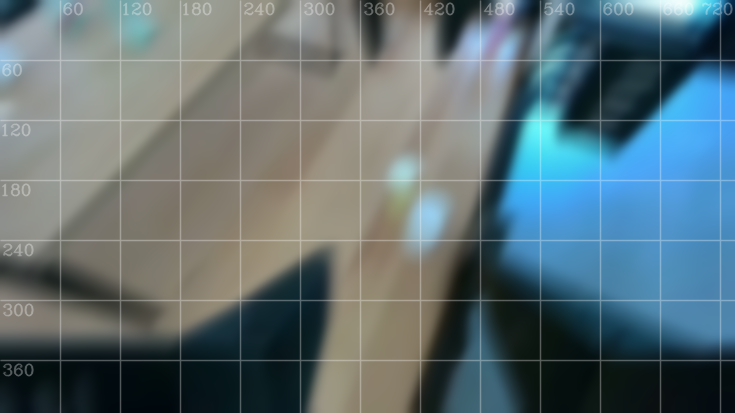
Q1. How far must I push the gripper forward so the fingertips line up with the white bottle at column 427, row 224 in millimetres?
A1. Roughly 207mm

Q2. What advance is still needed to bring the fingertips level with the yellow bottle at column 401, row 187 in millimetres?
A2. Roughly 245mm

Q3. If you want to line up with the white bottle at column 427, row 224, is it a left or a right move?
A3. Right

